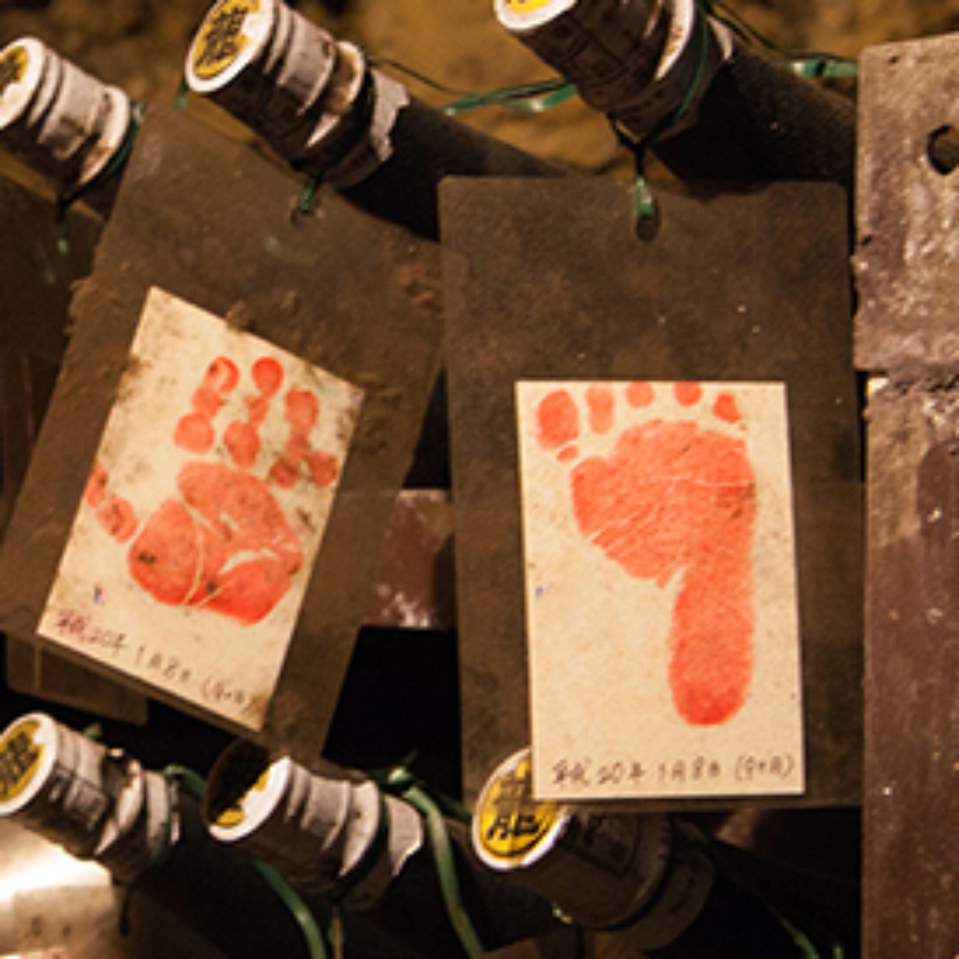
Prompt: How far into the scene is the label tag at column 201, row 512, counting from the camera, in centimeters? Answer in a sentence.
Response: From the viewpoint of this photo, the label tag at column 201, row 512 is 88.3 centimeters away.

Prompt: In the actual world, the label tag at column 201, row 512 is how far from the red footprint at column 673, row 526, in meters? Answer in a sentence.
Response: The label tag at column 201, row 512 and the red footprint at column 673, row 526 sit about 0.173 meters from each other.

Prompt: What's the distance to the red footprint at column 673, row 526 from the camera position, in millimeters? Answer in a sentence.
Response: The range from the camera to the red footprint at column 673, row 526 is 770 millimeters.

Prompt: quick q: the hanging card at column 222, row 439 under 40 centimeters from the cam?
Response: no

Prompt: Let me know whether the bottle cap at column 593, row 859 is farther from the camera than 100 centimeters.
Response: no

